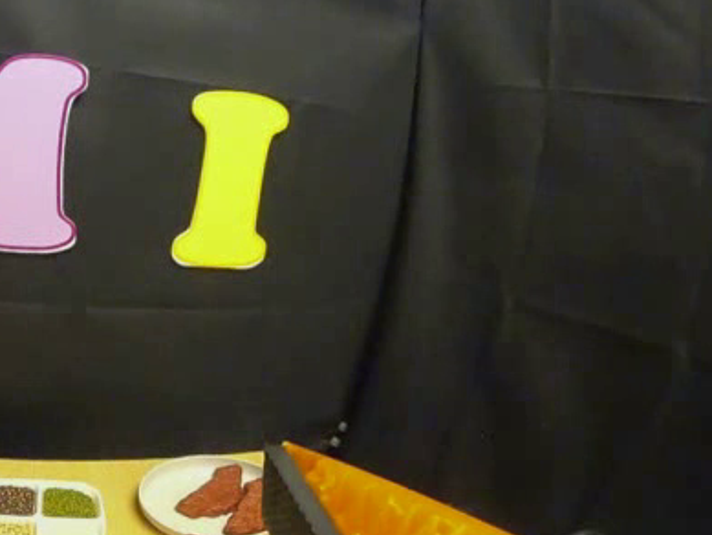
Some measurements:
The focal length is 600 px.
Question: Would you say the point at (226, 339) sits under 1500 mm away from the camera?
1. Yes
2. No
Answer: 1

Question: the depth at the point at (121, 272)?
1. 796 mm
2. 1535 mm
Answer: 1

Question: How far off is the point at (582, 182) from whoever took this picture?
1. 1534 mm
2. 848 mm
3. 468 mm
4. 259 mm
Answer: 2

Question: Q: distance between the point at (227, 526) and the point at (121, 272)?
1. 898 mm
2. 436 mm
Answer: 2

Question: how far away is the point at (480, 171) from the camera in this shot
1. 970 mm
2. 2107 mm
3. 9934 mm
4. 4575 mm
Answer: 1

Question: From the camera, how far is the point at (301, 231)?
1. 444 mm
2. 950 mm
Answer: 2

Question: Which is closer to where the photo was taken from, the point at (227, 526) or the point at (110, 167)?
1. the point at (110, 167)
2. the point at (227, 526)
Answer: 2

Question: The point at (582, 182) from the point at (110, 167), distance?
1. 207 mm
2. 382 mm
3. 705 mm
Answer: 3

